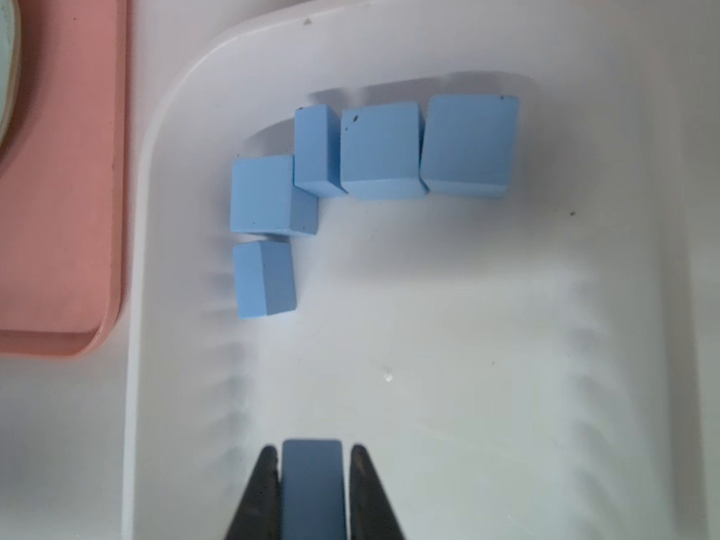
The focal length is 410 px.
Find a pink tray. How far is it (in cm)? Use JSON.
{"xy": [16, 286], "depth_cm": 27.3}
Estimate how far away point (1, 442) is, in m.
0.270
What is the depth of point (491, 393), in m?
0.163
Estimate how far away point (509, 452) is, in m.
0.159
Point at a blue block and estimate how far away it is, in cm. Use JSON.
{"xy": [379, 130], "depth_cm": 15.7}
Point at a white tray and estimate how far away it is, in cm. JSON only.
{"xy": [469, 347], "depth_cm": 16.7}
